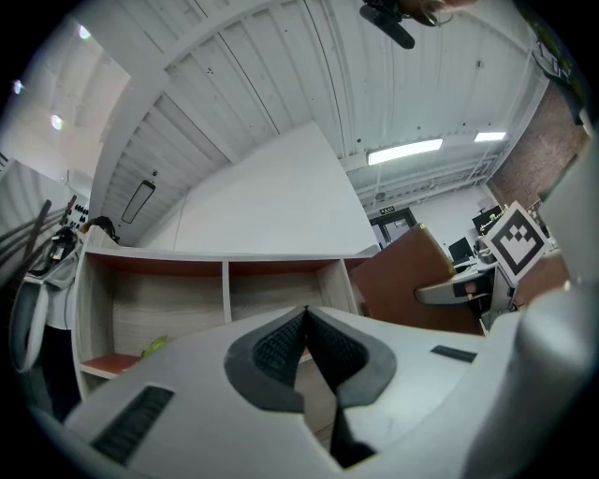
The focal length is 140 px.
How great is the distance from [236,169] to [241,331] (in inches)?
67.28

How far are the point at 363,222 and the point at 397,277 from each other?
1.921 feet

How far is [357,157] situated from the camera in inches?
71.51

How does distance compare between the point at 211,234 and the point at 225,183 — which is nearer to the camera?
the point at 211,234

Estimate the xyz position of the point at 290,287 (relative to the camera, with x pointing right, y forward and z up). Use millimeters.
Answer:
(-34, 429, -157)

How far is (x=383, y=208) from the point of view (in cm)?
269.3

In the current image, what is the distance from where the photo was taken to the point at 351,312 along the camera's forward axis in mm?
348

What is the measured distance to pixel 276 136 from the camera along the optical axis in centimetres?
140.6

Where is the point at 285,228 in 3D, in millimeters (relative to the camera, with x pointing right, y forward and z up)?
(-98, 887, 58)

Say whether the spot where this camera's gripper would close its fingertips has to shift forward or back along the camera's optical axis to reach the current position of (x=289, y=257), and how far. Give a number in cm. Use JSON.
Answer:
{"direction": "forward", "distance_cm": 21.3}

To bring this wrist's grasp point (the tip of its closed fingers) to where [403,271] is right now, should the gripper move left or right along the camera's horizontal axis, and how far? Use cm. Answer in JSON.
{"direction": "right", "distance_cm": 15.6}

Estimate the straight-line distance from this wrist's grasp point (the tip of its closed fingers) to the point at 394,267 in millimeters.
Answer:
175

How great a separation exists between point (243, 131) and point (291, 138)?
0.562 meters

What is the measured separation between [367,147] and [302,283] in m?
2.156

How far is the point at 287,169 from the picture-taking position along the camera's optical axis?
43.20 inches

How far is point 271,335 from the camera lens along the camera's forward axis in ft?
0.224

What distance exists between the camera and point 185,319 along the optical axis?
0.823ft

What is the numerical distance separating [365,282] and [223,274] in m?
0.264

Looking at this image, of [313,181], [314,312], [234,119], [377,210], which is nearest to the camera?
[314,312]

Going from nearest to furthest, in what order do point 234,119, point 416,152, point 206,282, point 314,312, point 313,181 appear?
point 314,312
point 206,282
point 313,181
point 234,119
point 416,152

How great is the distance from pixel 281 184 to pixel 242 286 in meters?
0.884

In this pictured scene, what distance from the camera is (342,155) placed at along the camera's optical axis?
1830mm

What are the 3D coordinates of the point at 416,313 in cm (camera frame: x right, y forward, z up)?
(18.6, 17.3, -12.3)

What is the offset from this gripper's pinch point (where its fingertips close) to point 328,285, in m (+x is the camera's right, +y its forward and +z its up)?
(0.078, 0.330, -0.102)

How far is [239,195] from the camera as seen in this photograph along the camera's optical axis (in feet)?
3.935

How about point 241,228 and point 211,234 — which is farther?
point 211,234

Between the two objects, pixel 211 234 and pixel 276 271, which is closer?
pixel 276 271
